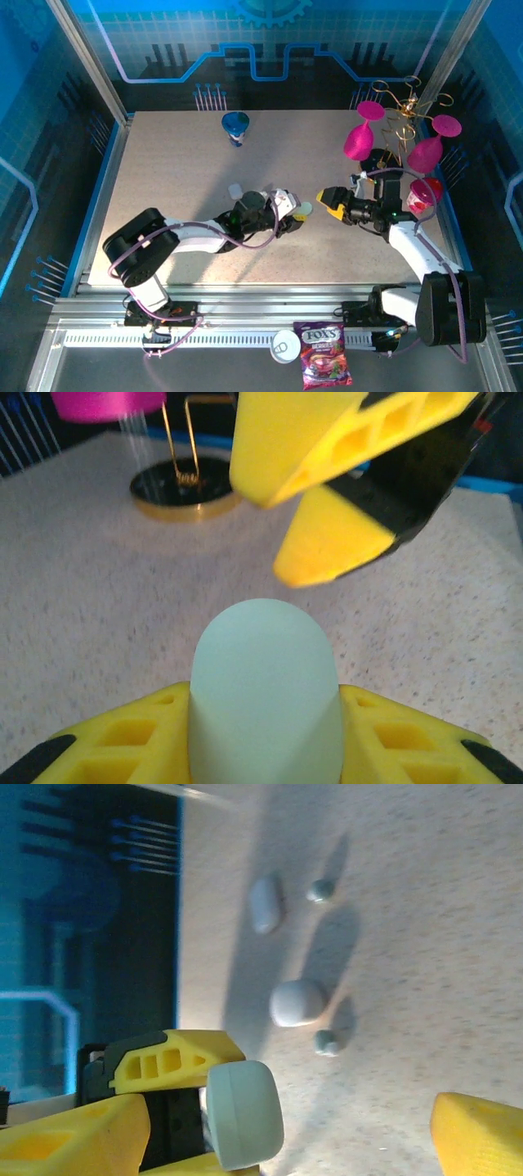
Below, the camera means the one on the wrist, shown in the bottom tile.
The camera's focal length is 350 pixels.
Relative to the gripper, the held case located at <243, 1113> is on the left.
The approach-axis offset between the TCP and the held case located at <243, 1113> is 0.02 meters.
